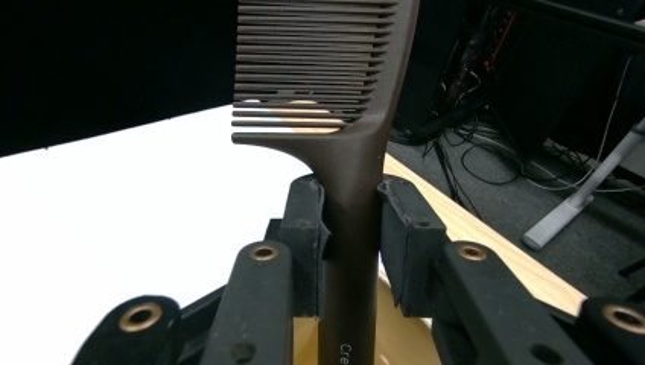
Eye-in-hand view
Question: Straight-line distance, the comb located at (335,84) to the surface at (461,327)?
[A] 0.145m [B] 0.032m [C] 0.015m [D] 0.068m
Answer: [D]

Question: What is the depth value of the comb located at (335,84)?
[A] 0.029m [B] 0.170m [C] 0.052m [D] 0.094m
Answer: [D]

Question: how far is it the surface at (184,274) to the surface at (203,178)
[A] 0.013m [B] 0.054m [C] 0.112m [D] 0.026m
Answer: [C]

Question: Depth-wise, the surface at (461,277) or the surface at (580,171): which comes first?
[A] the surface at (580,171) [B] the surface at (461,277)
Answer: [B]

